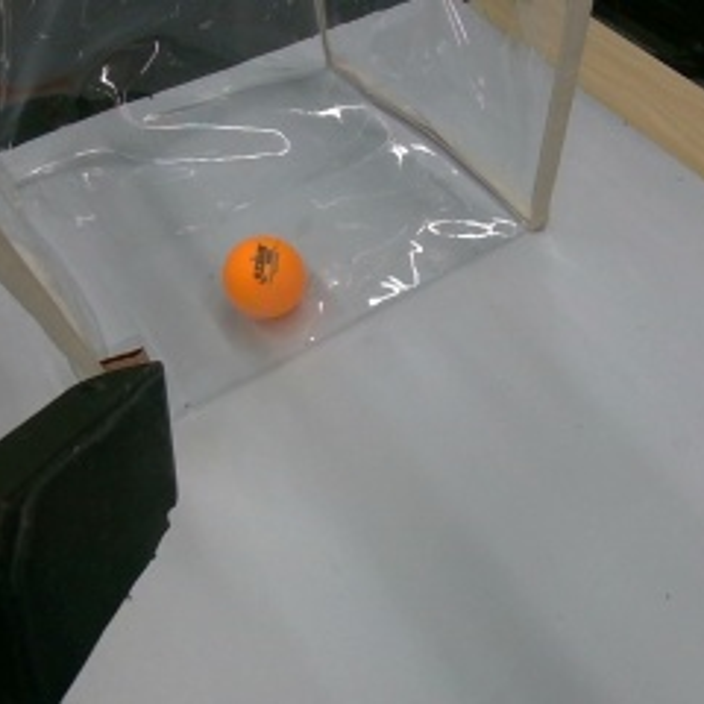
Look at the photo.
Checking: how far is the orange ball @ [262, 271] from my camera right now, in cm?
~29.8 centimetres

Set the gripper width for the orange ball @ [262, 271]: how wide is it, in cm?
~3.9 centimetres

